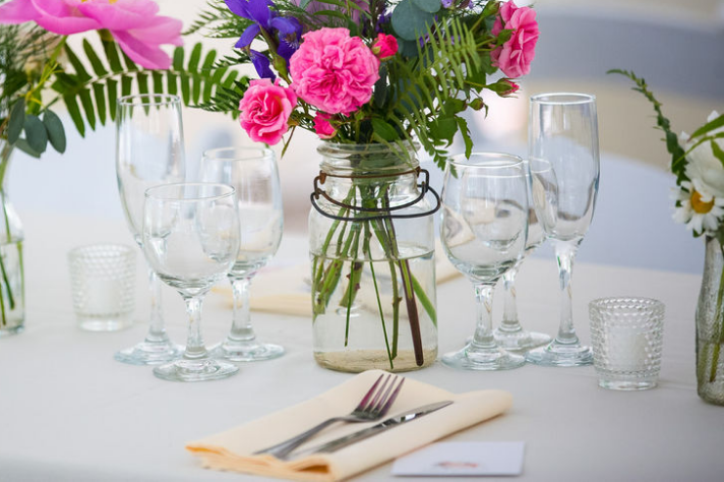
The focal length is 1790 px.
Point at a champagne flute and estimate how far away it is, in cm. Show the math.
Pixel: (133, 179)
Opposite edges: (147, 94), (149, 362)
Size in the image = √((149 − 147)² + (362 − 94)²) = 268 px
True size ≈ 21.8 cm
Distance from the camera = focal length × true size ÷ size in the image = 1790 × 21.8 ÷ 268 = 145.6 cm
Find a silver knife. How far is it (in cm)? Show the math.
Pixel: (380, 427)
Opposite edges: (307, 453), (450, 400)
Size in the image = √((450 − 307)² + (453 − 400)²) = 153 px
True size ≈ 10.7 cm
Distance from the camera = focal length × true size ÷ size in the image = 1790 × 10.7 ÷ 153 = 125.2 cm
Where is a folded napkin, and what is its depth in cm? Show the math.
Pixel: (358, 453)
Opposite edges: (193, 453), (510, 401)
Size in the image = √((510 − 193)² + (453 − 401)²) = 321 px
True size ≈ 22.3 cm
Distance from the camera = focal length × true size ÷ size in the image = 1790 × 22.3 ÷ 321 = 124.4 cm
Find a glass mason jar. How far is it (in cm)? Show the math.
Pixel: (371, 259)
Opposite edges: (367, 145), (377, 367)
Size in the image = √((377 − 367)² + (367 − 145)²) = 222 px
True size ≈ 17.0 cm
Distance from the camera = focal length × true size ÷ size in the image = 1790 × 17.0 ÷ 222 = 137.1 cm
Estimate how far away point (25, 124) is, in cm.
150.4
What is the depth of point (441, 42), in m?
1.314
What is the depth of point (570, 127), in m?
1.398
